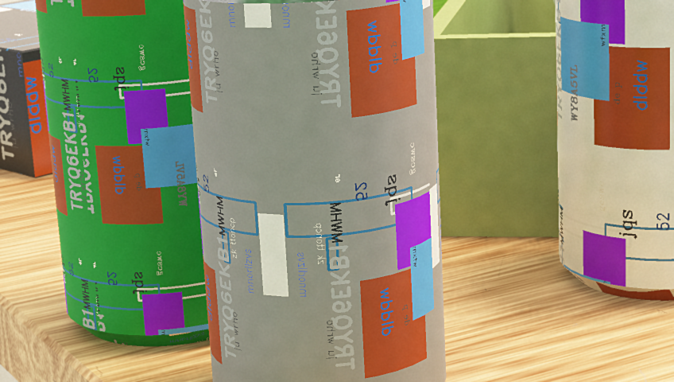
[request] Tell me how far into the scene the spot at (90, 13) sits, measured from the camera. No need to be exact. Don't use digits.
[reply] four hundred fifty-seven millimetres
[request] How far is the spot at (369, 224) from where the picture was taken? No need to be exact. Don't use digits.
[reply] three hundred ninety-eight millimetres
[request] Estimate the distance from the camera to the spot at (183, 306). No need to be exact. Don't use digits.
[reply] four hundred seventy-nine millimetres
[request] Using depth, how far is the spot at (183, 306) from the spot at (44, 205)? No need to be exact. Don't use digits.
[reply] one hundred ninety-eight millimetres
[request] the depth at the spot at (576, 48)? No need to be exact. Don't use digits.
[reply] four hundred ninety-five millimetres
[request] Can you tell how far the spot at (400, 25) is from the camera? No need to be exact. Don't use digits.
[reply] three hundred ninety-two millimetres
